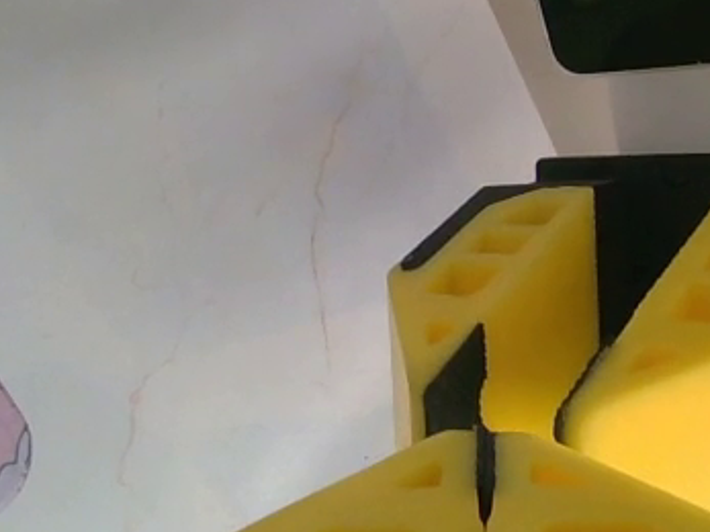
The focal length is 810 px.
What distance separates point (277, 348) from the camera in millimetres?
372

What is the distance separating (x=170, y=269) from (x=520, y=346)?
235 millimetres

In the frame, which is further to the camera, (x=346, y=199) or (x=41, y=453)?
(x=346, y=199)

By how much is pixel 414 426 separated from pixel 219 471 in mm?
247

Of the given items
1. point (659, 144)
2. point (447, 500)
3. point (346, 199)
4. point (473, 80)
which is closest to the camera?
point (447, 500)

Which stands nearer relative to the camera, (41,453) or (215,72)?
(41,453)

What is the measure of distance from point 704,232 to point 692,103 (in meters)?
0.055

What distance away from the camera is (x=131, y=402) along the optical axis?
31.6 centimetres

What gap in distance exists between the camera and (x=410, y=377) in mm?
110

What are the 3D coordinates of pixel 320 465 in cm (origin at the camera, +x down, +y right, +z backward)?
(8.8, -1.4, -37.8)

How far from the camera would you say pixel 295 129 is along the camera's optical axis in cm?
40.9

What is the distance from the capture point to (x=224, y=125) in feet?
1.231

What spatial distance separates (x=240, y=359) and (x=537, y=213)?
0.750 ft

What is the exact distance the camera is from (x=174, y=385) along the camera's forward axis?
0.331 metres

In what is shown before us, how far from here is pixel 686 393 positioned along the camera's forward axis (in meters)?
0.091

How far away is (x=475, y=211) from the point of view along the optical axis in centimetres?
15.4

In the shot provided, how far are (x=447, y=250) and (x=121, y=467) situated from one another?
207 millimetres

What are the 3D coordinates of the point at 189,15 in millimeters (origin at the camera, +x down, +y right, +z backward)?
(-115, -75, -373)

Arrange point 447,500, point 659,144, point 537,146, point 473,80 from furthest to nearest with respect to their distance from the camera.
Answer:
point 537,146 → point 473,80 → point 659,144 → point 447,500

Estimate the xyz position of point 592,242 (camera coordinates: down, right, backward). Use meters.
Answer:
(-0.004, 0.045, -0.150)

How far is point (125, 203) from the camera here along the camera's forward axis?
33.0 centimetres

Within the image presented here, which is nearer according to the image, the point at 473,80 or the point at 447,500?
the point at 447,500

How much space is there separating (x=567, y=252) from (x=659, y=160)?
35 mm
